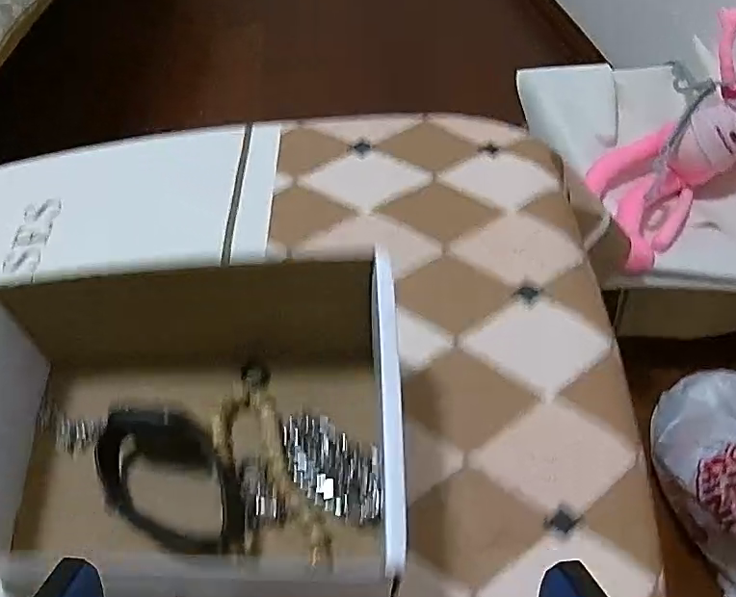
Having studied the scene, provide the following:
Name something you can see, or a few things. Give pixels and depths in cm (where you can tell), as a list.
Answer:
- counter (479,424): 25.8 cm
- box (170,578): 16.1 cm
- black band (156,477)

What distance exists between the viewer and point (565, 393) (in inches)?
10.47

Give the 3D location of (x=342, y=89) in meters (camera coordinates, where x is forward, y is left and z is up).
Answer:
(1.224, 0.048, 0.453)

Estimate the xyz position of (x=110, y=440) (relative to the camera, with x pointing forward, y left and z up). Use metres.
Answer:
(0.231, 0.109, -0.058)

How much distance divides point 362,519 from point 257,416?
68 millimetres

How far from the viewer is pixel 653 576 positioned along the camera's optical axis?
0.212 metres

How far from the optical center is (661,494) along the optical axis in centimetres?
66.1

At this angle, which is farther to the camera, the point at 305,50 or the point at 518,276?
the point at 305,50

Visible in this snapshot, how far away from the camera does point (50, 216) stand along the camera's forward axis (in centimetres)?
35.6

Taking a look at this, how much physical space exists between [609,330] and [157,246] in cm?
25.3

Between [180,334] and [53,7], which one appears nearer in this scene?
[180,334]

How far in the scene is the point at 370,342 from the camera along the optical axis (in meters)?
0.270

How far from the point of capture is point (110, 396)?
268mm

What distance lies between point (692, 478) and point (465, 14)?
131.8 cm

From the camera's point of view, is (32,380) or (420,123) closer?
(32,380)

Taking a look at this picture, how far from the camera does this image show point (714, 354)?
29.76 inches

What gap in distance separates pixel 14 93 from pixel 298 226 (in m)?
1.452

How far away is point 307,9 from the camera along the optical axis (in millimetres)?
1495
